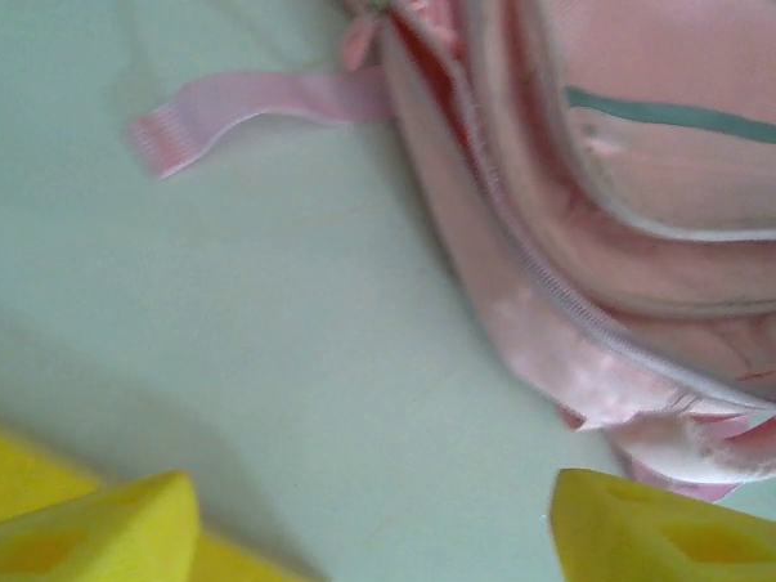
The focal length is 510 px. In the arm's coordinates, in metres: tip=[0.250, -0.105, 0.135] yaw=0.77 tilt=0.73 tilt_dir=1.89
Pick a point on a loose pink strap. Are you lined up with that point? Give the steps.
Loose pink strap: pixel (249, 110)
Going straight down, the gripper lands at: (268, 443)
Offset right in the image ~ -0.013 m
Offset up in the image ~ 0.138 m
Image right, in the arm's axes = (cos(yaw), sin(yaw)) = (cos(0.77), sin(0.77)) = (0.718, 0.696)
Image up, in the arm's axes = (-sin(yaw), cos(yaw)) = (-0.696, 0.718)
Move = offset right * image right + offset up * image up = -0.013 * (0.718, 0.696) + 0.138 * (-0.696, 0.718) = (-0.105, 0.090) m
Target = tip + move = (0.250, -0.105) + (-0.105, 0.090) = (0.145, -0.015) m
Distance to move = sqrt((-0.105)**2 + 0.090**2) = 0.138 m
Lined up (within 0.02 m)? 0.138 >= 0.02, so no
